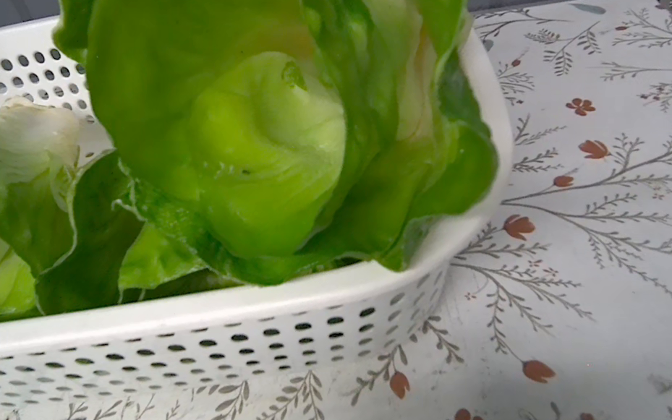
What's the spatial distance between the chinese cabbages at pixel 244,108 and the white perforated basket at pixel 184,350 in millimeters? 85
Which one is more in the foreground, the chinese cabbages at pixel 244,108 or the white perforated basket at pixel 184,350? chinese cabbages
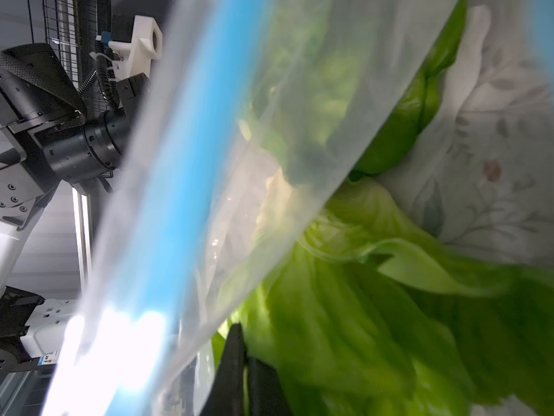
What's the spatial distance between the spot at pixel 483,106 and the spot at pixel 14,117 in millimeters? 355
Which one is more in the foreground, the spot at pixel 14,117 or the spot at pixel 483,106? spot at pixel 483,106
